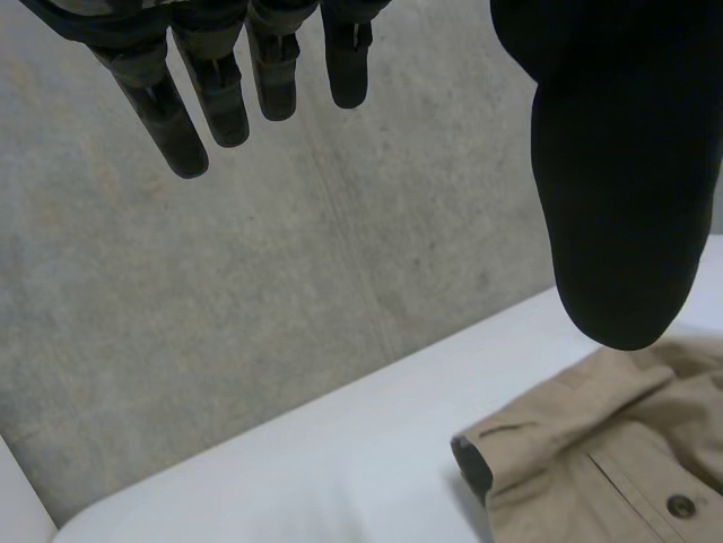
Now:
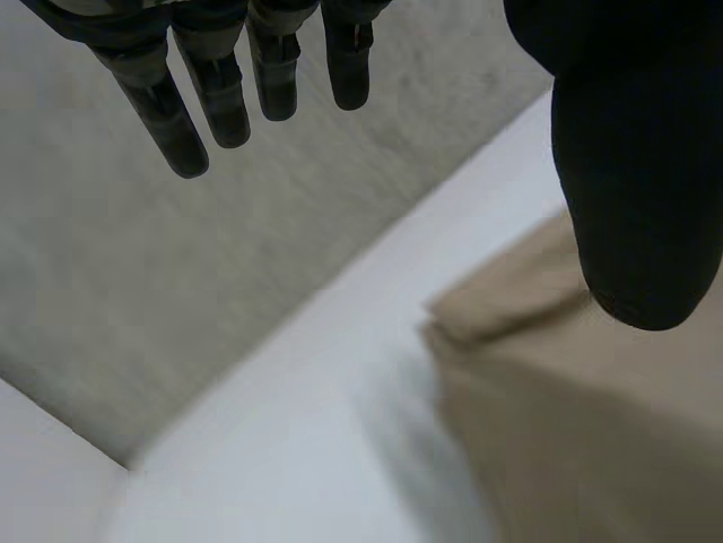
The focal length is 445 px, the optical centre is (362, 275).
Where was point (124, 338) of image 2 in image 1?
[109, 403]
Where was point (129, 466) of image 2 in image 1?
[60, 525]
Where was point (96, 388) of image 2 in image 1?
[63, 440]
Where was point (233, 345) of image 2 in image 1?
[201, 435]
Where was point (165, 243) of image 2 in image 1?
[178, 332]
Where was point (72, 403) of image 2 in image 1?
[35, 448]
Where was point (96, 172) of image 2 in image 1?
[146, 260]
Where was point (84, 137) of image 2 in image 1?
[149, 230]
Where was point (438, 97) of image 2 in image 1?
[438, 281]
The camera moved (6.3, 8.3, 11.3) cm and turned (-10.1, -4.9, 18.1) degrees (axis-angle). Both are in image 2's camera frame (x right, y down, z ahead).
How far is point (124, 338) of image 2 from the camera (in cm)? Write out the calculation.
Same point in image 1: (109, 403)
Lens distortion: small
Without the rotation = (109, 403) rotated by (10.1, 4.9, -18.1) degrees = (202, 379)
Shift in x = 202 − 124 = 78 px
Pixels from centre = 202 − 362 = -160 px
Depth = (focal length × move right − pixels from centre × move ahead) / shift = (445 × 6.3 − (-160) × 11.3) / 78 = (2803.5 − (-1808)) / 78 = 4611.5 / 78 = 59.1 cm
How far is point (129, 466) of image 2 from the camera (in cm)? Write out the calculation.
Same point in image 1: (60, 525)
Lens distortion: small
Without the rotation = (60, 525) rotated by (10.1, 4.9, -18.1) degrees = (203, 486)
Shift in x = 203 − 129 = 74 px
Pixels from centre = 203 − 362 = -159 px
Depth = (focal length × move right − pixels from centre × move ahead) / shift = (445 × 6.3 − (-159) × 11.3) / 74 = (2803.5 − (-1796.7)) / 74 = 4600.2 / 74 = 62.2 cm
